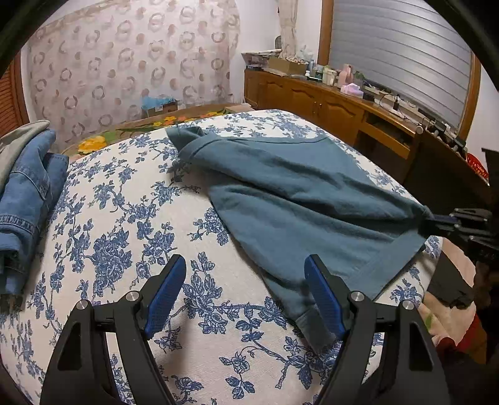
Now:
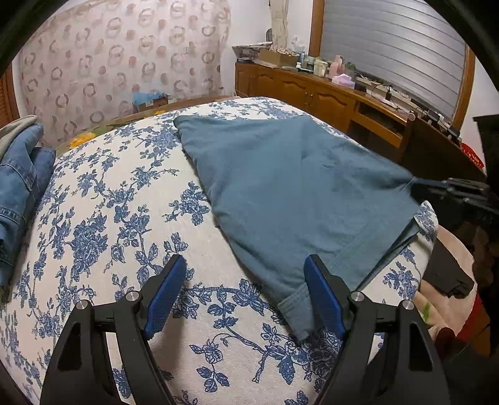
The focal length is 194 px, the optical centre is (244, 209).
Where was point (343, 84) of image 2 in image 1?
[351, 94]
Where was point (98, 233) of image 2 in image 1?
[121, 248]
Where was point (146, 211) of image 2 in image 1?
[170, 228]
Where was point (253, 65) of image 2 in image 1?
[262, 72]
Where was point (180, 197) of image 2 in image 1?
[203, 216]
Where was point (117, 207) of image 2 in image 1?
[139, 223]
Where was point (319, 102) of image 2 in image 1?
[327, 111]
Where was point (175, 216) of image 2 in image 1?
[200, 235]
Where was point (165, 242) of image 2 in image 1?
[192, 261]
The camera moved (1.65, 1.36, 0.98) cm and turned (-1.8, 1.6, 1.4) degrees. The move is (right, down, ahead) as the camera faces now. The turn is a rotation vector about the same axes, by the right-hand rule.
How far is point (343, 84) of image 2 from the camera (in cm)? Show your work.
Same point in image 1: (351, 94)
Lens distortion: too large to triangulate
Depth by eye ≈ 111.0 cm
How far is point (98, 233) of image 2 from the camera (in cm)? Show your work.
Same point in image 1: (121, 248)
Lens distortion: too large to triangulate
Depth by eye ≈ 14.5 cm
